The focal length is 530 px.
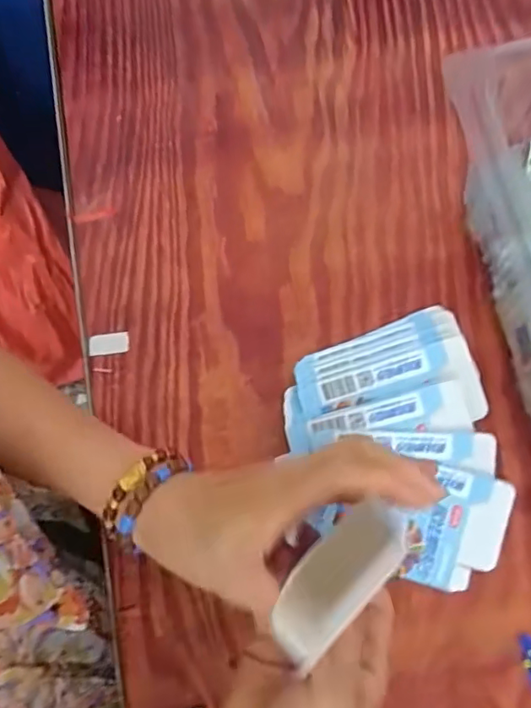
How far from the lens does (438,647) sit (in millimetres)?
371

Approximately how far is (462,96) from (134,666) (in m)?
0.466

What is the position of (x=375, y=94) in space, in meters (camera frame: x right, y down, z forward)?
(0.102, -0.242, 0.495)

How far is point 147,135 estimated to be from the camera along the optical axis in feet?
1.646

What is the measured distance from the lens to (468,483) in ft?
1.256

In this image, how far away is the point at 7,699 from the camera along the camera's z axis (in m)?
0.282

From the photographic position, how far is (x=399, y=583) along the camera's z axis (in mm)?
380

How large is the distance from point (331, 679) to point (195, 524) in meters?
0.098

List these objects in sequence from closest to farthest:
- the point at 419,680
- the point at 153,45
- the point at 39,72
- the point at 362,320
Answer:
1. the point at 419,680
2. the point at 362,320
3. the point at 153,45
4. the point at 39,72

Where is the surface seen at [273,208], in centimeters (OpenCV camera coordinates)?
(0.7, -12.7, 46.3)

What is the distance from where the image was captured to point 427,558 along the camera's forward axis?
37.9cm

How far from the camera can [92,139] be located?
0.505 meters

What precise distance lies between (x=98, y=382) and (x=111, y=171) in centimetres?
20.1

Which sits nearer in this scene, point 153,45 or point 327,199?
point 327,199

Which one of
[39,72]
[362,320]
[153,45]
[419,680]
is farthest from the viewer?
[39,72]

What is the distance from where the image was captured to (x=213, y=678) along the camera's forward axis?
36.7 cm

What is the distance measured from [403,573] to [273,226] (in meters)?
0.291

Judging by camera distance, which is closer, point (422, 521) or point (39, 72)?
point (422, 521)

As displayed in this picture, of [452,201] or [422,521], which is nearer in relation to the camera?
[422,521]

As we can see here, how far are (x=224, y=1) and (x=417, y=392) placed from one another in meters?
0.432

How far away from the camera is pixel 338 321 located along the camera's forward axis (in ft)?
1.446

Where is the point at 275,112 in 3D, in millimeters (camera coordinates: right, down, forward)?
(10, -222, 490)

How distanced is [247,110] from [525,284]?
0.295 m
